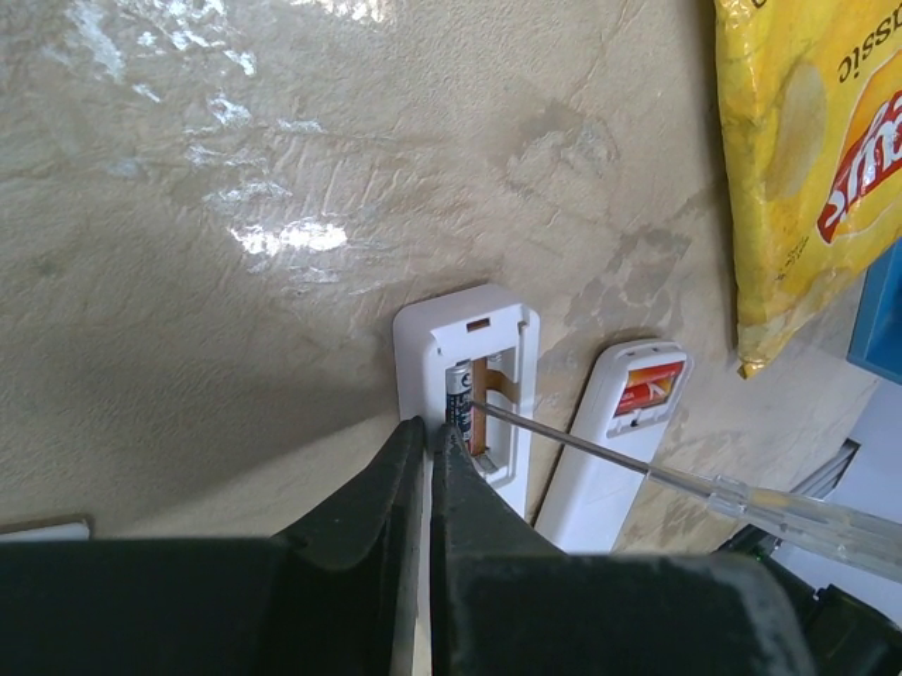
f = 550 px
[request] Do we move right or left to line up with the yellow crisp bag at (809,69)?
[reply] right
[request] to reach the screwdriver do the jaws go right?
[reply] Yes.
[request] How far ahead along the tool axis is the yellow crisp bag from the TCP? Give it in centimeters. A rough figure will do. Number only.
[reply] 12
